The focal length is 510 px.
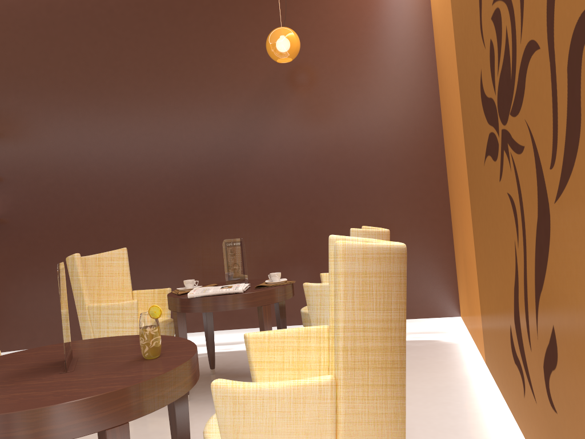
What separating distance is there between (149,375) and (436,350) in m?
2.98

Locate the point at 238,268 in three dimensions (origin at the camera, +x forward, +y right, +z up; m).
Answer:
(3.56, -0.38, -0.35)

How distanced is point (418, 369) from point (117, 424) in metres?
2.60

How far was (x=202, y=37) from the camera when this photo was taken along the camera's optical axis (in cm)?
505

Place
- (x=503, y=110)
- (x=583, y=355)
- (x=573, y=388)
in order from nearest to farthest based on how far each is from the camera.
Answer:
1. (x=583, y=355)
2. (x=573, y=388)
3. (x=503, y=110)

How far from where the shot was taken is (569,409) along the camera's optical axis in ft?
4.60

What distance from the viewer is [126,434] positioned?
4.40 ft

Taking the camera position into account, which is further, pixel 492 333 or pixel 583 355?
pixel 492 333

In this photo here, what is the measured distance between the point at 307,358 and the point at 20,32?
4804 millimetres

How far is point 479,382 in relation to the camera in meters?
3.12

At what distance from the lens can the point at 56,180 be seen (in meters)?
5.04

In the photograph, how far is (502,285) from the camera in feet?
7.51

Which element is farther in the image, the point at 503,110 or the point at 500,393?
the point at 500,393

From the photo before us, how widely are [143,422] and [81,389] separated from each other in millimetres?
1790

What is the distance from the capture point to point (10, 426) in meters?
1.22

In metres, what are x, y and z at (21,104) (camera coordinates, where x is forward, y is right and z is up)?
(5.02, -2.68, 1.14)

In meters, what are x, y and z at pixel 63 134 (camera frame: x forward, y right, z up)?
(5.06, -2.29, 0.85)

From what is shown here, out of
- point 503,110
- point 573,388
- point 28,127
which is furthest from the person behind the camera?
point 28,127

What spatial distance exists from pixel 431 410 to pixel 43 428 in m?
2.11

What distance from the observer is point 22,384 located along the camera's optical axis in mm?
1468

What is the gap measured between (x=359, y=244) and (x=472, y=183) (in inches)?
77.1

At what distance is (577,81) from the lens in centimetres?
111
